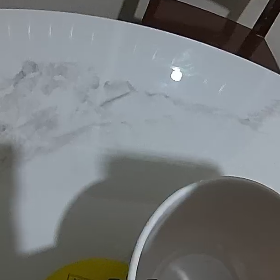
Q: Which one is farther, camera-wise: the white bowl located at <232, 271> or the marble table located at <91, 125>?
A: The marble table
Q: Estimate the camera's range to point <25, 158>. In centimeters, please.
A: 19.8 cm
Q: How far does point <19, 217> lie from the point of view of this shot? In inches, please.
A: 6.8 in
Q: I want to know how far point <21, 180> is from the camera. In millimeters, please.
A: 187 mm
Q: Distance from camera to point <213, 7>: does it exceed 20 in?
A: Yes
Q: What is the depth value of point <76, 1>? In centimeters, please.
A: 84.2 cm
